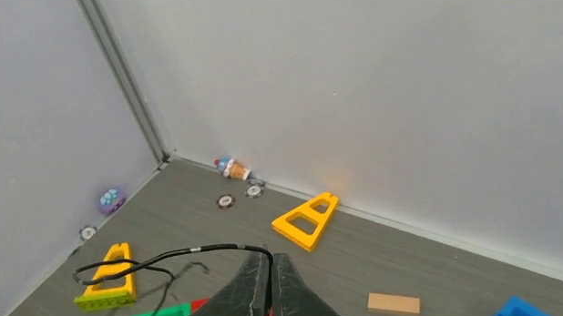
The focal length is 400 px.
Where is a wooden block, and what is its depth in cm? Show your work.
Position in the image: (383, 302)
Opposite edges: (368, 301), (419, 307)
Size in pixels = sqrt((419 - 368)^2 + (307 - 301)^2) = 51 px
Actual size ≈ 7.4 cm
Distance from the camera = focal length * actual size / size in pixels = 400 * 7.4 / 51 = 58.0 cm
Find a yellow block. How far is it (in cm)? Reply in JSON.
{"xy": [305, 239], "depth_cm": 70.2}
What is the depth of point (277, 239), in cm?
73.5
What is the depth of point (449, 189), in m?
0.618
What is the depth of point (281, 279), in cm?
11.0
